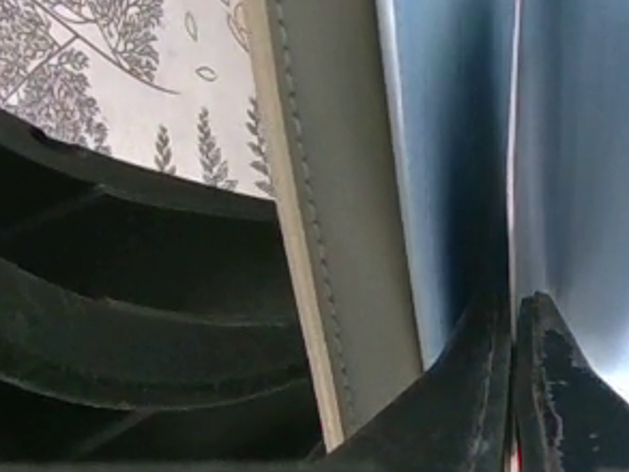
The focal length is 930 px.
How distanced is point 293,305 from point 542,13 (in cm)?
8.4

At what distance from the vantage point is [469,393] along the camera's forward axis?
3.87 inches

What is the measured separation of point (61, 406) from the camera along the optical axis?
12.8 centimetres

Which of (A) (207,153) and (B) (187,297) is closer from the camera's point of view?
(B) (187,297)

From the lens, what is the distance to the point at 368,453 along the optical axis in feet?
0.280

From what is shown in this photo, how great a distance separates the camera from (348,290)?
125mm

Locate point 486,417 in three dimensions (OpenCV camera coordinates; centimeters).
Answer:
(1.7, 1.8, 9.2)

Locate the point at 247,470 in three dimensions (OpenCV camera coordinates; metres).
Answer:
(-0.002, 0.009, 0.036)

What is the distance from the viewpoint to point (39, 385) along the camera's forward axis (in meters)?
0.114

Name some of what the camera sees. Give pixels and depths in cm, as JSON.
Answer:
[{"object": "card", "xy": [514, 80], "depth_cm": 15.0}]

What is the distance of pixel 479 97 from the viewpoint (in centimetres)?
14.1

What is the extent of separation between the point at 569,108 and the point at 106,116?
0.504 ft

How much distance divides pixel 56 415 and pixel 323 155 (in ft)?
0.154

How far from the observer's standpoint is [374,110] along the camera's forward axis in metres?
0.125

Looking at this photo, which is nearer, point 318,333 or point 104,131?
point 318,333

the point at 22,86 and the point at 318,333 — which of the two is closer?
the point at 318,333

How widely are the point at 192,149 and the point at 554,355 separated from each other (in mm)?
162

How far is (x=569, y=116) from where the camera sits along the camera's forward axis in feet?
0.523
